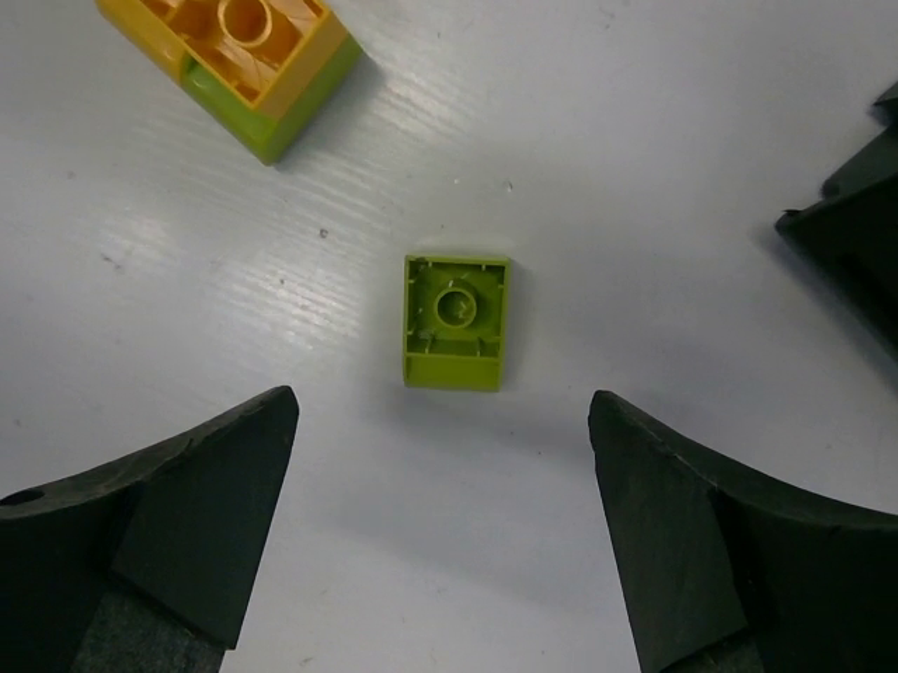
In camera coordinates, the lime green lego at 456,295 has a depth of 6.8 inches.
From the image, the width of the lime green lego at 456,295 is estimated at 1.2 inches.
